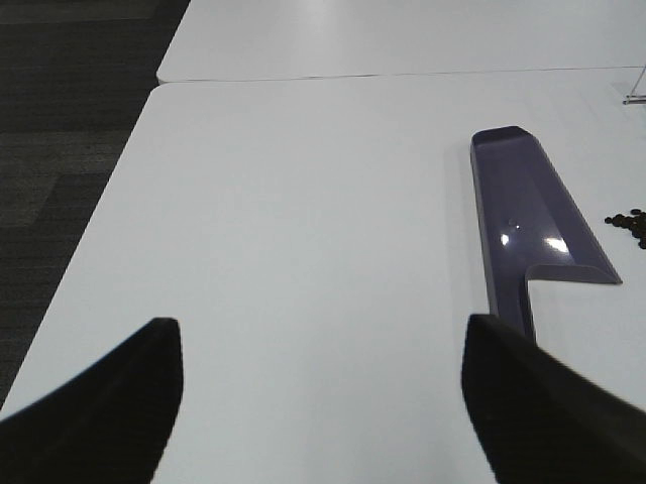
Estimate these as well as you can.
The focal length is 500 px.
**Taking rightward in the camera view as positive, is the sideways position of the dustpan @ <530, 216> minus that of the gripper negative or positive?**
positive

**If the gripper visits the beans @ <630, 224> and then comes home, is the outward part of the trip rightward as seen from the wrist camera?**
yes

